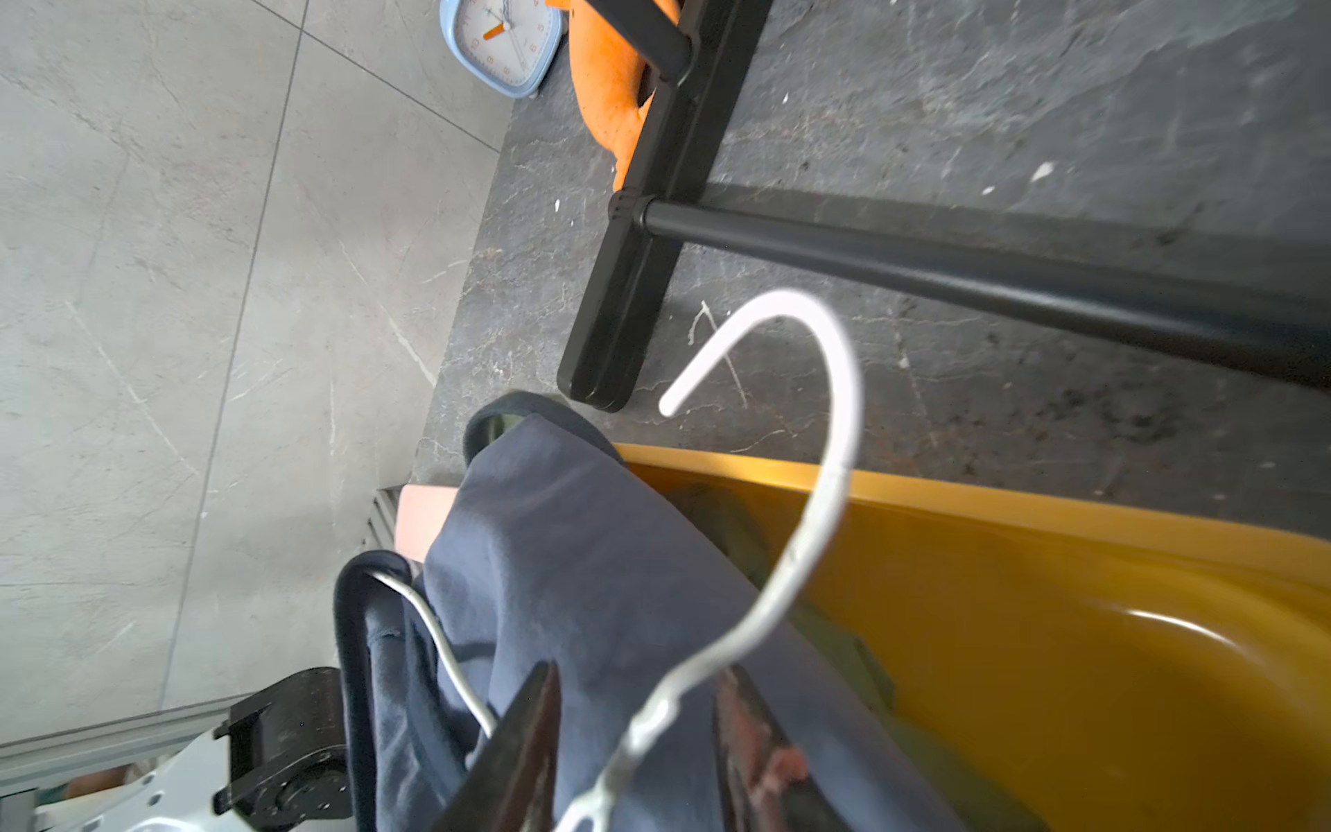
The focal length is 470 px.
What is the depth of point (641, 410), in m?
0.301
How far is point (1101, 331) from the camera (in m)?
0.134
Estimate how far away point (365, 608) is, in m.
0.216
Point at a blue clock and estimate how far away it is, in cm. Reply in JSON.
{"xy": [505, 43], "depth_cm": 41.4}
